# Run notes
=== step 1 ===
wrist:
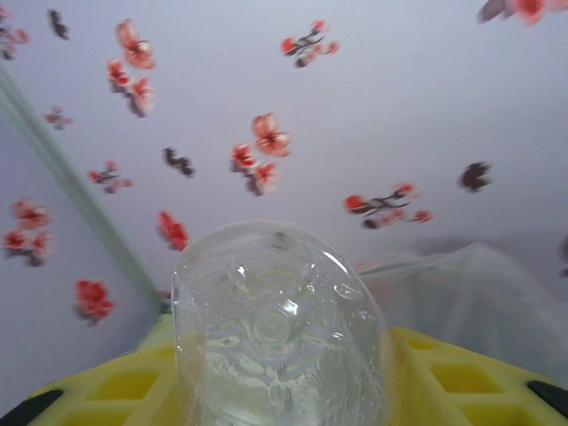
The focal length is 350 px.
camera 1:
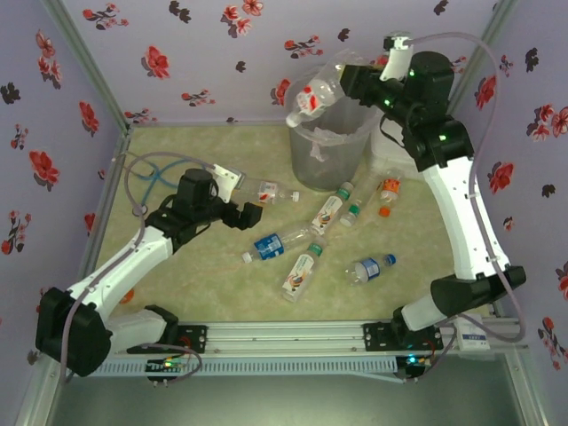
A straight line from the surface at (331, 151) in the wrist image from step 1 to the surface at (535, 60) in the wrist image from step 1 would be 9.5 inches long.
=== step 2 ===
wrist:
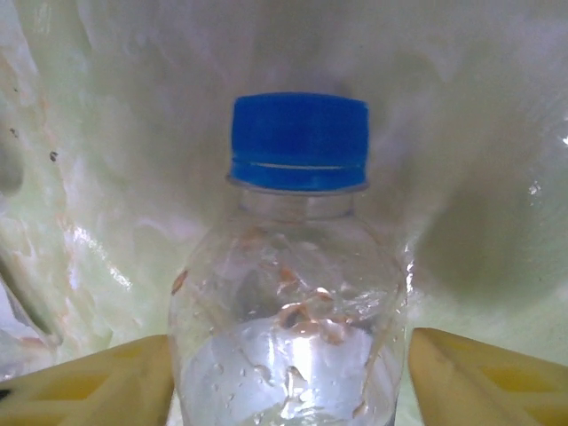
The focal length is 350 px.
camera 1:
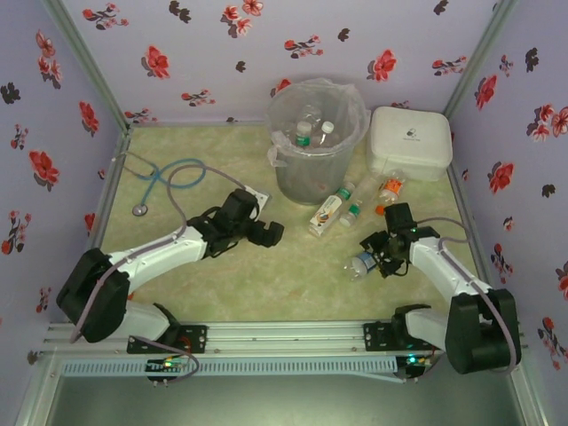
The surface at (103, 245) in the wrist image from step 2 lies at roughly 5.6 inches from the camera.
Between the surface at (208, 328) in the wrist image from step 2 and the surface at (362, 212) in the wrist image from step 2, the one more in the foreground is the surface at (208, 328) in the wrist image from step 2.
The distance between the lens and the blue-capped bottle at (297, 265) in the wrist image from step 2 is 3.1 inches.
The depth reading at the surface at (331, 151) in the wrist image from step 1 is 19.0 inches.
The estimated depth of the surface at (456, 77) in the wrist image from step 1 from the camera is 14.5 inches.
